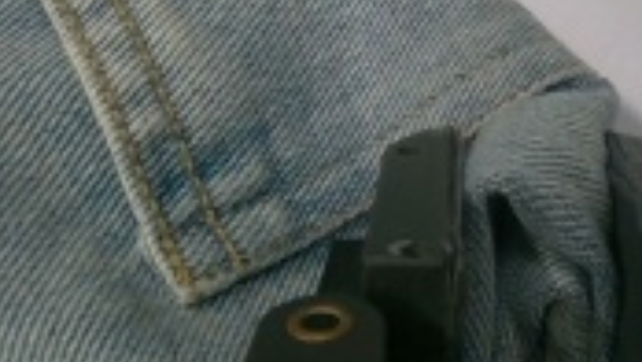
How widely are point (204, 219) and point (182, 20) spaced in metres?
0.034

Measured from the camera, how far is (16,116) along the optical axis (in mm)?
116

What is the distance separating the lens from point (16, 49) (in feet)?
0.402

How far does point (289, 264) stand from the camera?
103 millimetres

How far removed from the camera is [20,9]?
130mm

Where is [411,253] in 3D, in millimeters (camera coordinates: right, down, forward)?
(9, 7, 77)

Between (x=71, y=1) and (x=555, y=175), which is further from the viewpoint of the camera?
(x=71, y=1)

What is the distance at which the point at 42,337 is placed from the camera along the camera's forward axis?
101mm

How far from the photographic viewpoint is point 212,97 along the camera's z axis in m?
0.113

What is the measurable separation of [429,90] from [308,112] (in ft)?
0.059

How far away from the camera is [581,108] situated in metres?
0.109

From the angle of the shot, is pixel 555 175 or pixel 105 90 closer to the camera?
pixel 555 175

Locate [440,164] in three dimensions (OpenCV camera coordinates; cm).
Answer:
(1.4, -0.2, 9.1)

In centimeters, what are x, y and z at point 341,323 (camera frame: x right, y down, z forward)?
(0.2, 1.2, 7.1)

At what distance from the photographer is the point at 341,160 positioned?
0.362 ft

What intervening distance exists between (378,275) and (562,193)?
0.027m

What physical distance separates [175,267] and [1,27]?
5.0cm

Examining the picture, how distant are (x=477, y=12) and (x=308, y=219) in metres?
0.052

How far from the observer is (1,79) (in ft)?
0.391
